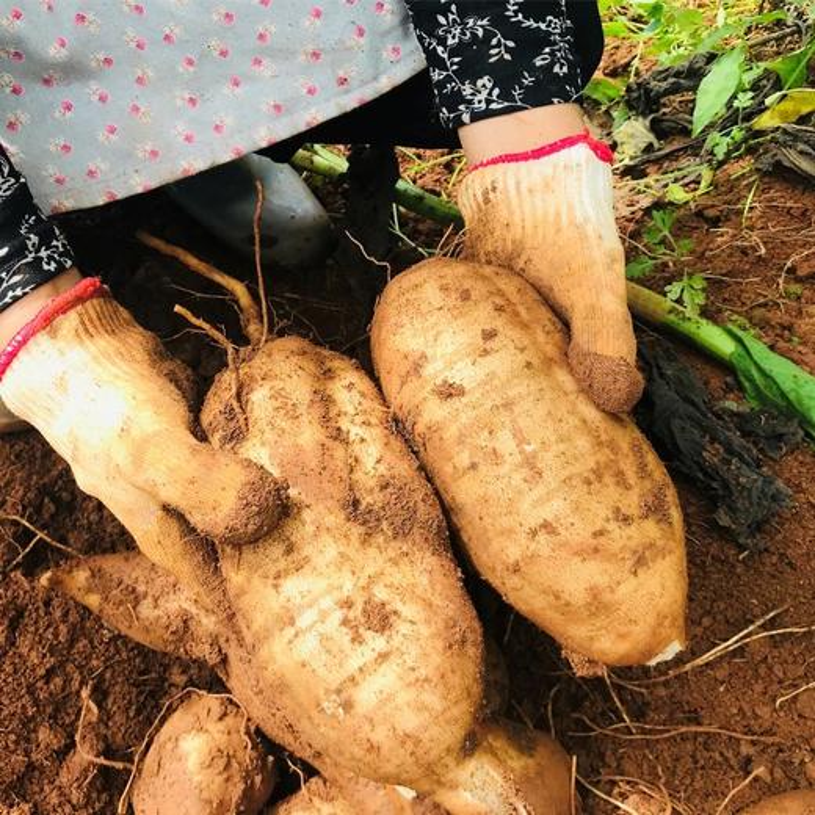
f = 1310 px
Query: what length is the red cuff trim seen at <550, 151>
(Unit: cm) Just the number.
Result: 7.9
Query: How much is the width of the tuber with dirt seen at <532, 463>? (Unit: cm) Just the number.
Result: 10.4
Query: Grasp planning: width of the glove with red cuff seen at <563, 251>? (Unit: cm) Just the number.
Result: 8.3
Query: Report the longest visible dimension of the tuber with dirt seen at <532, 463>. (Unit: cm) Just the number.
Result: 24.7
Query: Across, is the green plant stem seen at <637, 292> bigger than 4 cm? Answer yes or no.
Result: no
